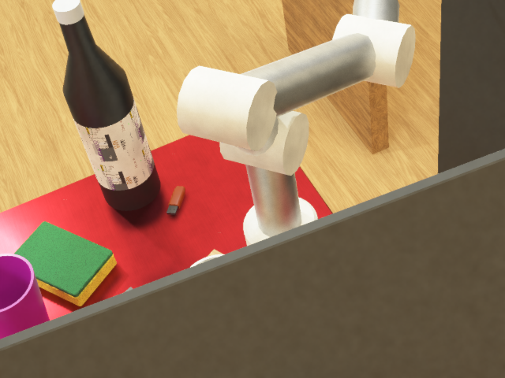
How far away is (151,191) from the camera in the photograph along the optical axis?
3.807 ft

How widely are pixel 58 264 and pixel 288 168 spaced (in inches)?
12.74

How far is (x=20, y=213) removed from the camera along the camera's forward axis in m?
1.187

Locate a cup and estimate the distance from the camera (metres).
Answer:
(13, 290), 1.035 metres

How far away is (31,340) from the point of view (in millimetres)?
502

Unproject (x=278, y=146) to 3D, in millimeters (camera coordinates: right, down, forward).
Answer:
(27, -43, 925)

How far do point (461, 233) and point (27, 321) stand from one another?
567 millimetres

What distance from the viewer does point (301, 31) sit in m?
2.605

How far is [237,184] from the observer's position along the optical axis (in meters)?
1.168

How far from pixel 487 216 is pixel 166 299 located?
21.2 centimetres

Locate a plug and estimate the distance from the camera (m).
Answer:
(176, 200), 1.151 m

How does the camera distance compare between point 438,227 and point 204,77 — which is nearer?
point 438,227

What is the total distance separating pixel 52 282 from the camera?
106.9 cm

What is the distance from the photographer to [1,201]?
2.542 meters

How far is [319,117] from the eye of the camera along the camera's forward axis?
2.590 metres

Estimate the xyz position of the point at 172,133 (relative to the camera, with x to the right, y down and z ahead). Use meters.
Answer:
(-0.233, -0.162, 2.630)

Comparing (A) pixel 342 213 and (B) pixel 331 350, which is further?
(B) pixel 331 350

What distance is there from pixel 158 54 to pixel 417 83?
83.1cm

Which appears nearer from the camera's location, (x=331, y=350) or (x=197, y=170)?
(x=331, y=350)
